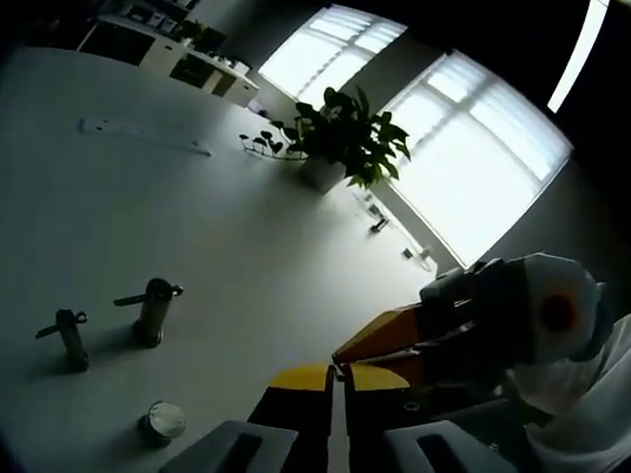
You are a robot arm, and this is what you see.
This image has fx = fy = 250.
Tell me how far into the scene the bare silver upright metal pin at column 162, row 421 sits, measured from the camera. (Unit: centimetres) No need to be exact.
8 cm
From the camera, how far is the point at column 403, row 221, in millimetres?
2359 mm
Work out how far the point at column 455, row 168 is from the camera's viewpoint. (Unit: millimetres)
2140 mm
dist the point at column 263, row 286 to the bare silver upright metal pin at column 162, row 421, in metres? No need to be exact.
0.24 m
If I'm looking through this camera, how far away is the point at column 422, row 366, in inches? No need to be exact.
5 in
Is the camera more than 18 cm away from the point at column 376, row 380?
no
